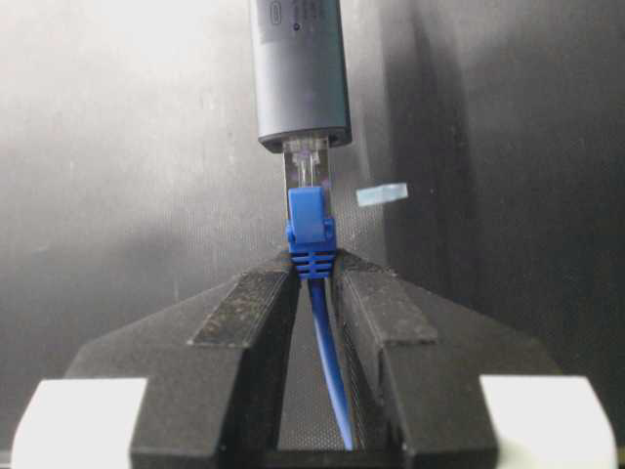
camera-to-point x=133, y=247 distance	24.0 cm
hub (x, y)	x=300, y=68
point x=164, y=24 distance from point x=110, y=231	8.7 cm
